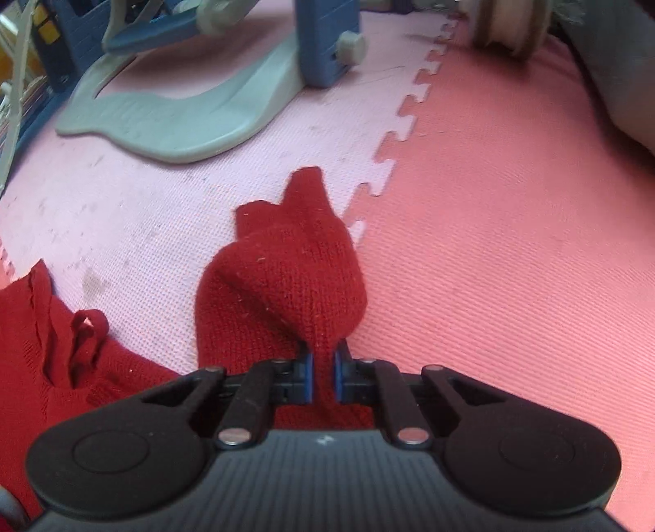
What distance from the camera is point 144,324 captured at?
239 mm

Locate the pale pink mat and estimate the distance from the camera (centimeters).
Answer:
(143,213), 29.4 centimeters

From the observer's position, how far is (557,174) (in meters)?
0.26

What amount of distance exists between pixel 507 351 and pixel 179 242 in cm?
31.2

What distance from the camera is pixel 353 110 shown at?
1.063 feet

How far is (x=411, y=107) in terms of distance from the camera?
317 millimetres

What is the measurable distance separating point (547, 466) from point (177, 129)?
439 millimetres

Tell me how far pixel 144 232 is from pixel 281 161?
0.17 metres

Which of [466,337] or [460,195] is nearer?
[466,337]

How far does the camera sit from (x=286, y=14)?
502mm

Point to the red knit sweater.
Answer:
(283,295)

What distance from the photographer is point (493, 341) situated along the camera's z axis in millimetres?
207

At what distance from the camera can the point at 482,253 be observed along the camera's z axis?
9.33 inches

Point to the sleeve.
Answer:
[301,205]

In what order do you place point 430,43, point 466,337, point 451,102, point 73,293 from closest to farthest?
1. point 466,337
2. point 73,293
3. point 451,102
4. point 430,43

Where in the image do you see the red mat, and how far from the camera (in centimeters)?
[512,229], 24.2 centimeters

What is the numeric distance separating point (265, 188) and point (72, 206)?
0.33 m

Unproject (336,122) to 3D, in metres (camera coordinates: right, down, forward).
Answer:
(0.013, -0.170, 0.317)

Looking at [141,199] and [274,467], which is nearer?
[274,467]

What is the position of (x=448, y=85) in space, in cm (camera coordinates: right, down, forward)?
(17.1, -25.4, 33.2)

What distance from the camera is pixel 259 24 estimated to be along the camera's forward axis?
48.9cm
